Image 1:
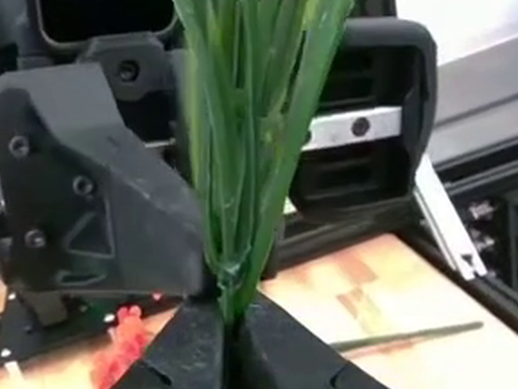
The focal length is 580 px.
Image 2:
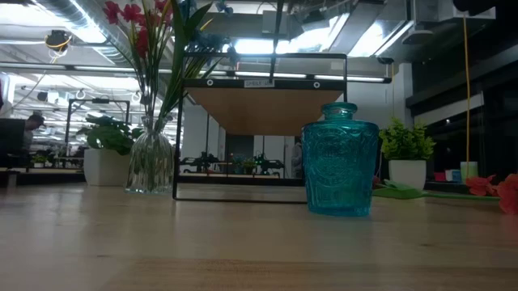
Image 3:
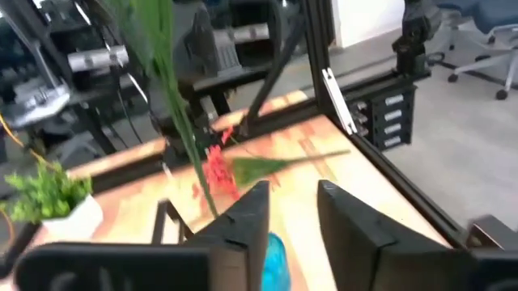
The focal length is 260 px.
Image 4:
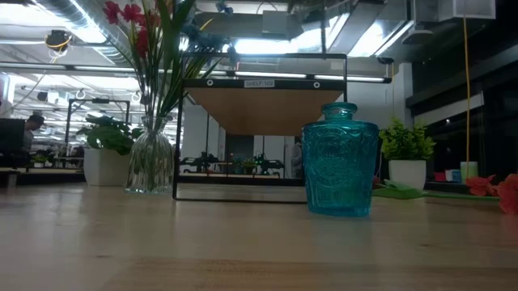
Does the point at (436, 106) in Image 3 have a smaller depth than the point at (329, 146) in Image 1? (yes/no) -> no
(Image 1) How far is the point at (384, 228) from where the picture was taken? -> 64.2 centimeters
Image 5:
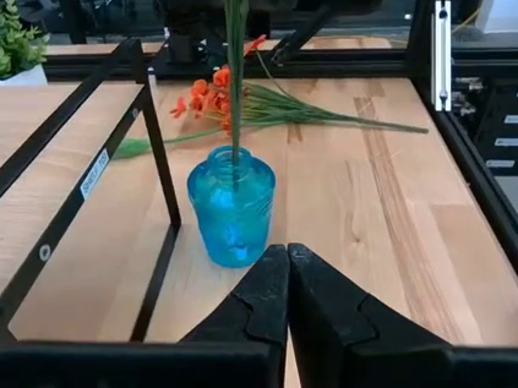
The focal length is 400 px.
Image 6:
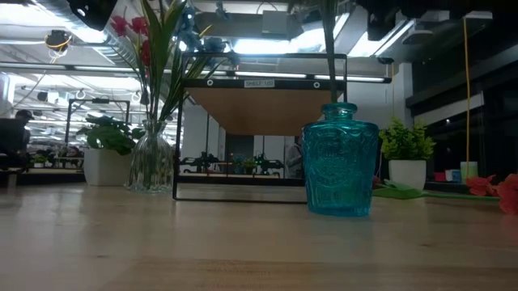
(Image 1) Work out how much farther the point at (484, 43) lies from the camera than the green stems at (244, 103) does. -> 335.0 centimeters
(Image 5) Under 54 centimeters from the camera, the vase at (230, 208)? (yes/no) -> yes
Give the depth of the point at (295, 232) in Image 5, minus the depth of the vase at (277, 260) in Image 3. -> 8.1 centimeters
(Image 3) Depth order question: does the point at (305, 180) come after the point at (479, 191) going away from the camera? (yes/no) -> no
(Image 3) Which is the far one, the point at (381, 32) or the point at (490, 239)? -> the point at (381, 32)
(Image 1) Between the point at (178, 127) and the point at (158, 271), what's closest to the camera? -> the point at (158, 271)
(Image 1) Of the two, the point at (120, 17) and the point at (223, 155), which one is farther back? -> the point at (120, 17)
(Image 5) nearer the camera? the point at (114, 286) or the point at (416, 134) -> the point at (114, 286)
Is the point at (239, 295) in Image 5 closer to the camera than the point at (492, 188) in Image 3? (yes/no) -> yes
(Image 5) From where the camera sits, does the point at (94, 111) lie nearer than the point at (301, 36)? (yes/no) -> yes
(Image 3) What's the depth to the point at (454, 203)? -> 130.3 centimeters
